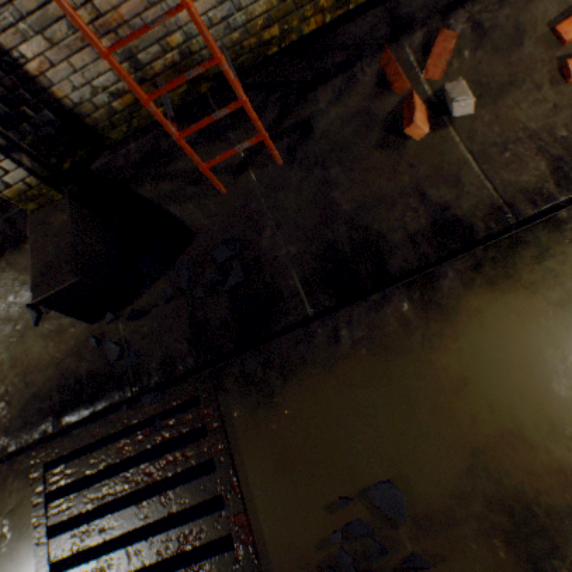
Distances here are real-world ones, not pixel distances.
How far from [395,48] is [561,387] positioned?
7.00 ft

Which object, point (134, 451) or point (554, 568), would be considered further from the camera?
point (134, 451)

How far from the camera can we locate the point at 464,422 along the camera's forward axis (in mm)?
2420

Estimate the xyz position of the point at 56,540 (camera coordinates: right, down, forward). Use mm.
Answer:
(-1418, 1543, 2875)

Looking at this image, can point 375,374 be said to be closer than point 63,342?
Yes

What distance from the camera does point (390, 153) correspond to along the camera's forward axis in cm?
281

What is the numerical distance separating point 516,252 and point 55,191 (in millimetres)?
2847

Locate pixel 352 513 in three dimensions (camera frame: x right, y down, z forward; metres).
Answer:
(0.33, 1.15, 2.45)

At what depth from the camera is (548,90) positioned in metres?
2.63

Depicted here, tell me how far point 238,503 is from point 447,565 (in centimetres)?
107

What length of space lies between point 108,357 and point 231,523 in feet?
4.23

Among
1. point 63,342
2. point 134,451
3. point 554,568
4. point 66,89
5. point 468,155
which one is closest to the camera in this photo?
point 554,568

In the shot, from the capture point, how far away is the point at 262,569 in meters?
2.49

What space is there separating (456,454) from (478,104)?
2004 millimetres

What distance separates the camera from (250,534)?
8.32 feet

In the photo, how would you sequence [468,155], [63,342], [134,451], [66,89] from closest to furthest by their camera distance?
[66,89] < [468,155] < [134,451] < [63,342]

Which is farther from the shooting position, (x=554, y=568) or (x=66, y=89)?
(x=66, y=89)

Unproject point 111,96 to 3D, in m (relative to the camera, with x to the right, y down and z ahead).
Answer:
(-1.07, -1.16, 2.59)

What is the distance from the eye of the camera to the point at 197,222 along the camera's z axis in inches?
119

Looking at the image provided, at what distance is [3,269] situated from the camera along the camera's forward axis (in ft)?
10.6

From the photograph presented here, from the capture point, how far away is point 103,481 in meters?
2.90

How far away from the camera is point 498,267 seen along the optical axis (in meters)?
2.60

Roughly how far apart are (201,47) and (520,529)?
297 cm
